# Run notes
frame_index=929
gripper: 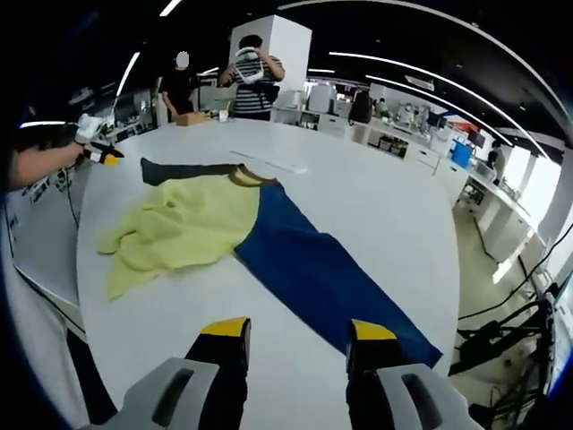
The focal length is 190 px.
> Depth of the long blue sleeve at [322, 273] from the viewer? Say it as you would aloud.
twenty-four centimetres
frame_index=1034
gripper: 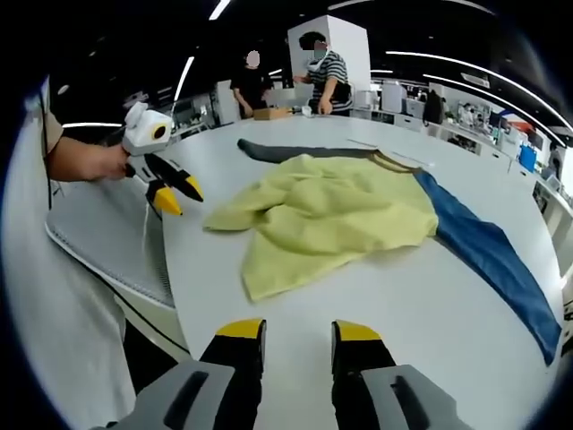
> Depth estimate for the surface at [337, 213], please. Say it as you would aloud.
twenty centimetres
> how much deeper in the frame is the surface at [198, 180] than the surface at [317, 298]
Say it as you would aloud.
twenty-five centimetres
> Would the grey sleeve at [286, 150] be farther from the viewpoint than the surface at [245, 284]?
yes
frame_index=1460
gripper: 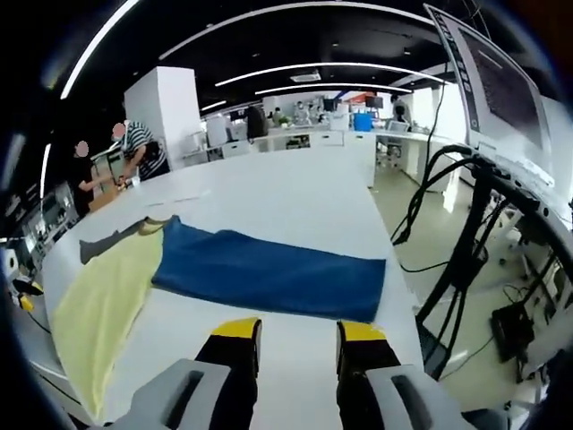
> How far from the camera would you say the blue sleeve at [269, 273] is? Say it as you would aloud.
twenty-two centimetres
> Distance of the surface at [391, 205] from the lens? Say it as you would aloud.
one hundred ninety-two centimetres
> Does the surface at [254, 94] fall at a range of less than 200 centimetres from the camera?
no
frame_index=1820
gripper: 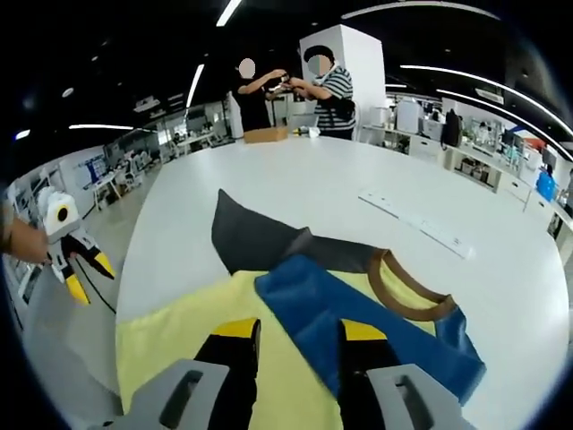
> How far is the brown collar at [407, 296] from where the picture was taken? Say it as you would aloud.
twenty centimetres
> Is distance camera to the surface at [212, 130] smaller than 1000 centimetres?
yes
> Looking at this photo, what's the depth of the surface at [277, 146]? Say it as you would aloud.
one hundred four centimetres
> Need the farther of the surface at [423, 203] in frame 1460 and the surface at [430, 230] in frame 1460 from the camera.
the surface at [423, 203] in frame 1460
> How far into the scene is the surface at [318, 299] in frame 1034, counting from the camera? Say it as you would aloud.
fifteen centimetres
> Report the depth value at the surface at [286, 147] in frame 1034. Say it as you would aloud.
fifty centimetres
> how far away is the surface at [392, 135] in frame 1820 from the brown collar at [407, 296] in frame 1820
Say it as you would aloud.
two hundred eighty-eight centimetres
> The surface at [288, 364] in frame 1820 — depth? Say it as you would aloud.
fifteen centimetres
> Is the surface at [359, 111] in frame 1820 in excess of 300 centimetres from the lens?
no
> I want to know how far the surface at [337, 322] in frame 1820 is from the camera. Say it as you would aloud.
eighteen centimetres
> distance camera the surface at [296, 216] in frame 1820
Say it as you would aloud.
thirty-eight centimetres
